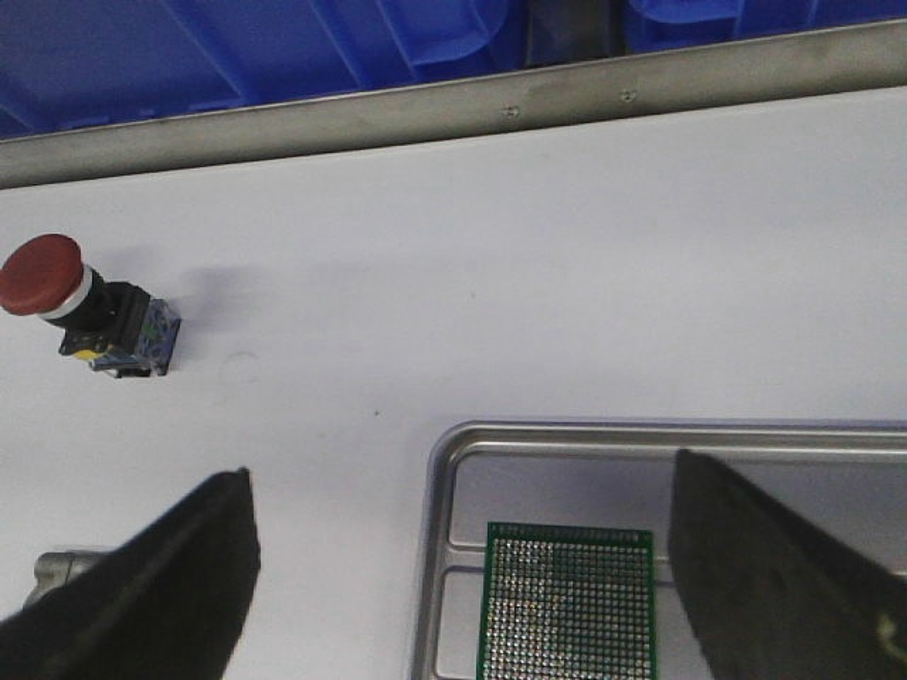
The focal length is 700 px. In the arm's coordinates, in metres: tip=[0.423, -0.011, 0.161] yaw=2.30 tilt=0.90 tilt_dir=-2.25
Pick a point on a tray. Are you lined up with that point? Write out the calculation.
Tray: at (587, 475)
Where the gripper would land if lowered vertically: (553, 630)
Gap right in the picture ≈ 0.018 m
Gap up in the picture ≈ 0.053 m
Picture right, in the arm's axes = (cos(yaw), sin(yaw)) = (cos(2.30), sin(2.30)) = (-0.666, 0.746)
Picture up, in the arm's axes = (-sin(yaw), cos(yaw)) = (-0.746, -0.666)
Move = gap right · picture right + gap up · picture up = 0.018 · (-0.666, 0.746) + 0.053 · (-0.746, -0.666) = (-0.052, -0.022) m
Target = tip + move = (0.423, -0.011) + (-0.052, -0.022) = (0.371, -0.033) m
Length of the move = √((-0.052)² + (-0.022)²) = 0.056 m
Lined up (within 0.02 m)? 0.056 ≥ 0.02, so no
